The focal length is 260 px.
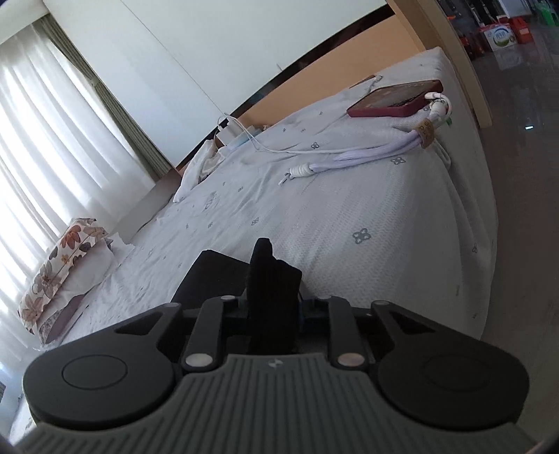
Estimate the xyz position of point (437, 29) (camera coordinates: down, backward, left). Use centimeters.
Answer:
(-76.4, -67.4, -64.1)

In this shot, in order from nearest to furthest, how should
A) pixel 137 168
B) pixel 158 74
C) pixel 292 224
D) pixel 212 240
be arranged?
pixel 292 224 < pixel 212 240 < pixel 158 74 < pixel 137 168

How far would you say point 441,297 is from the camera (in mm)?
145

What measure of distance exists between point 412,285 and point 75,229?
1.358m

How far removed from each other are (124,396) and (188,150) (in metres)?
1.458

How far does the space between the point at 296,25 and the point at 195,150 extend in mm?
914

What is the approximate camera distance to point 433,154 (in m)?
0.198

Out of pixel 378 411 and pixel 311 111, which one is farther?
pixel 311 111

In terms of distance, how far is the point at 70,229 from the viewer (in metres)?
1.001

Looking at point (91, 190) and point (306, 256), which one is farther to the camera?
point (91, 190)

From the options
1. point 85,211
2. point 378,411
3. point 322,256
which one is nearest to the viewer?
point 378,411

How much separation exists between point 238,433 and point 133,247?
1.295 meters

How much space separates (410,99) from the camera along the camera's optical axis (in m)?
0.242

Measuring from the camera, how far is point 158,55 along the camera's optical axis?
2.917ft

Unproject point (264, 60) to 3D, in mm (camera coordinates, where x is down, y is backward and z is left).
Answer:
(-499, -700, 39)

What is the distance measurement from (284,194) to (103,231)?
1157mm

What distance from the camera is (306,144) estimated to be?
36.8cm

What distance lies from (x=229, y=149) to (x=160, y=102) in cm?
59.1

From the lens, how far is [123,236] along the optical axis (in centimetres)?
153.6

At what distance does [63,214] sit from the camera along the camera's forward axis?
1285mm

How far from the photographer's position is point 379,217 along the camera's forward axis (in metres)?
0.154

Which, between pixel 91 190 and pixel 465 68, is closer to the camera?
pixel 465 68

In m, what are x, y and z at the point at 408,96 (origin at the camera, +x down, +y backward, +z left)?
(-0.147, -0.254, -0.155)
